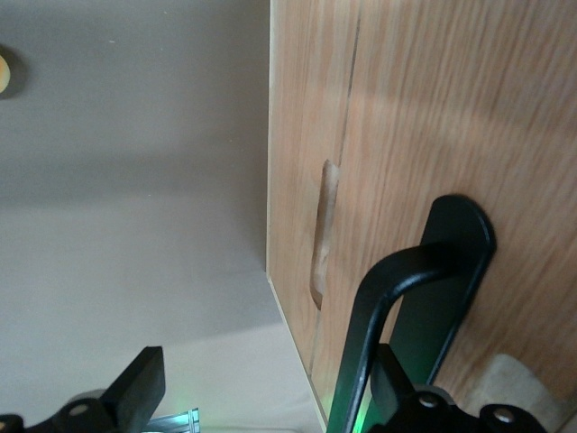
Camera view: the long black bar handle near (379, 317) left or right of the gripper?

right

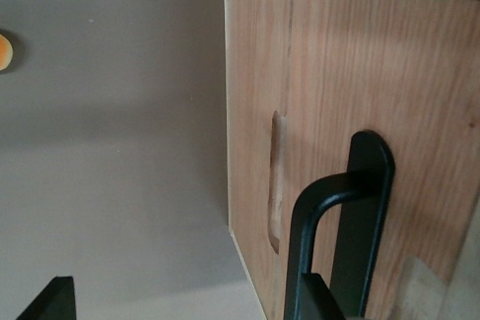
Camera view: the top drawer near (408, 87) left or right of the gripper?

right

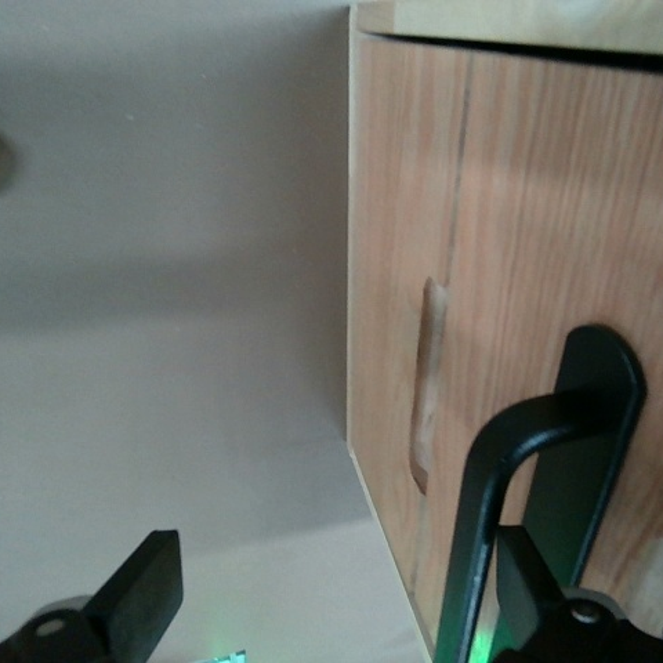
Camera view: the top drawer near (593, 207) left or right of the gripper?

right

